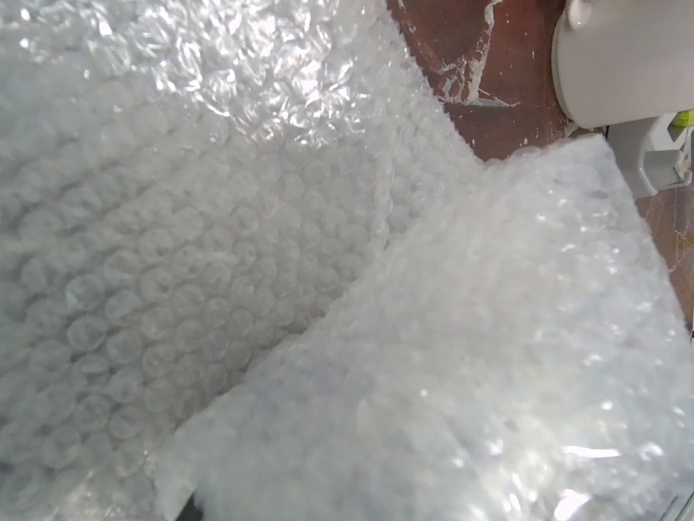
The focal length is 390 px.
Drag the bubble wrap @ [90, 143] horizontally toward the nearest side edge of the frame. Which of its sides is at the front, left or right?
left
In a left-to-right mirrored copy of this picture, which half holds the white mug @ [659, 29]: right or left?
left
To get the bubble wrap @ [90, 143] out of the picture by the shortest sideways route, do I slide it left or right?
left
